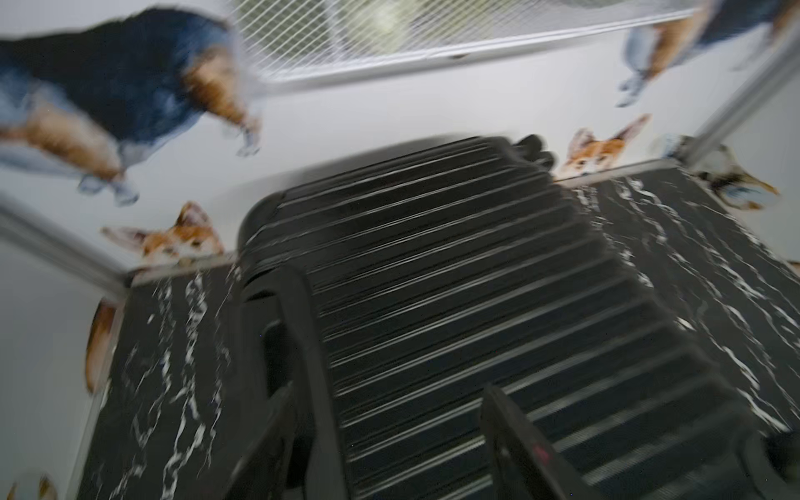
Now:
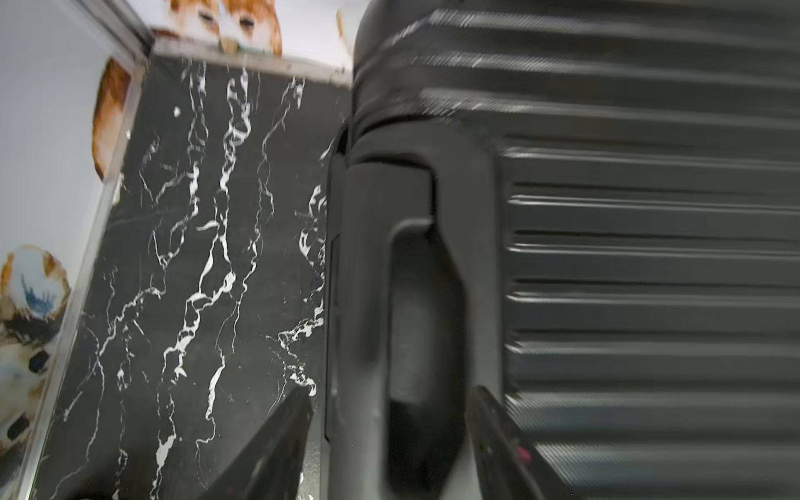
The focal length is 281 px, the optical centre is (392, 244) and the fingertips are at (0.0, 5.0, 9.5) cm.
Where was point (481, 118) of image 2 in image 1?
[292, 261]
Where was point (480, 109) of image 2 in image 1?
[289, 259]
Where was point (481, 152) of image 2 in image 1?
[296, 276]
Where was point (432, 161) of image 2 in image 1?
[275, 290]
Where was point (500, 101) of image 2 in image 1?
[297, 253]
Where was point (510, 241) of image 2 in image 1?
[317, 312]
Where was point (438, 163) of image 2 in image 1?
[277, 290]
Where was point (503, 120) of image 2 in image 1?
[301, 259]
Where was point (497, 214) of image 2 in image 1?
[309, 302]
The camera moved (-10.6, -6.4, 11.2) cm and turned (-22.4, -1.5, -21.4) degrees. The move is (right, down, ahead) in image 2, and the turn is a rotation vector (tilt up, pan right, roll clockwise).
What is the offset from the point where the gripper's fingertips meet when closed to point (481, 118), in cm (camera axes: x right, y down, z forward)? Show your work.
Same point in image 1: (292, 261)
Lens distortion: small
Without the rotation = (292, 261) rotated by (22.4, 1.5, 21.4) degrees = (315, 110)
Parallax in x = 315 − 481 = -166 px
Pixels from centre = 315 − 392 = -77 px
Depth = (focal length × move right − pixels from centre × move ahead) ÷ parallax = (281 × (-10.6) − (-77) × 11.2) ÷ (-166) = (-2978.6 − (-862.4)) ÷ (-166) = -2116.2 ÷ (-166) = 12.7 cm
Right of the camera ≈ 4.1 cm
Down from the camera ≈ -5.4 cm
Offset = (right, down, depth) − fingertips = (4.1, -5.4, 12.7) − (0.0, 5.0, 9.5) = (4.1, -10.4, 3.2) cm
Would the fingertips close on that exact spot? no
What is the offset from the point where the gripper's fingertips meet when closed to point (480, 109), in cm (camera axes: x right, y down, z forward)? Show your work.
Same point in image 1: (289, 259)
Lens distortion: small
Without the rotation = (289, 259) rotated by (22.4, 1.5, 21.4) degrees = (312, 107)
Parallax in x = 312 − 480 = -168 px
Pixels from centre = 312 − 392 = -80 px
Depth = (focal length × move right − pixels from centre × move ahead) ÷ parallax = (281 × (-10.6) − (-80) × 11.2) ÷ (-168) = (-2978.6 − (-896)) ÷ (-168) = -2082.6 ÷ (-168) = 12.4 cm
Right of the camera ≈ 3.9 cm
Down from the camera ≈ -5.6 cm
Offset = (right, down, depth) − fingertips = (3.9, -5.6, 12.4) − (0.0, 5.0, 9.5) = (3.9, -10.6, 2.9) cm
Would the fingertips close on that exact spot? no
